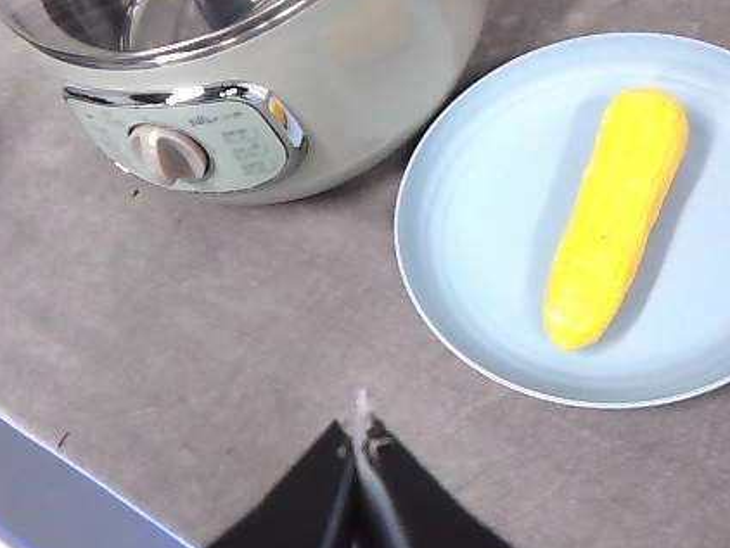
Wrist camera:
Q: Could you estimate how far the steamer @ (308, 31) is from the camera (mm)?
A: Approximately 335 millimeters.
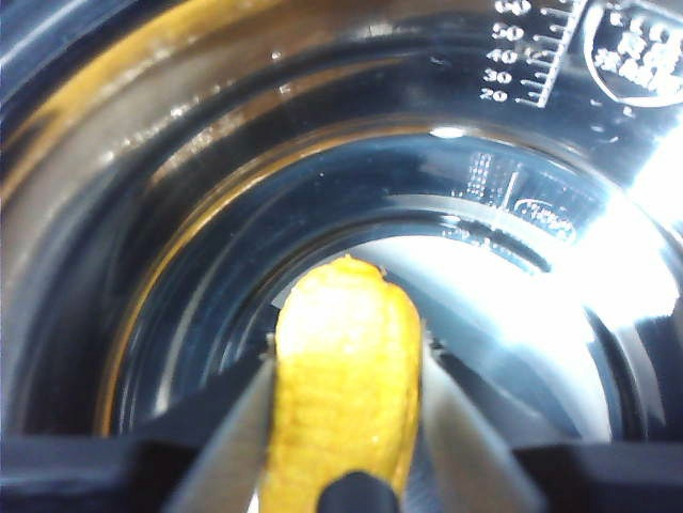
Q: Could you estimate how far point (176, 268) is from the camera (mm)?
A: Approximately 151 millimeters.
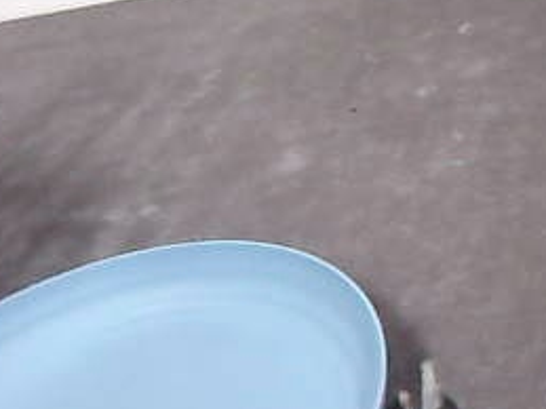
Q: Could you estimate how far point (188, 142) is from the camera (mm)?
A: Approximately 545 millimeters.
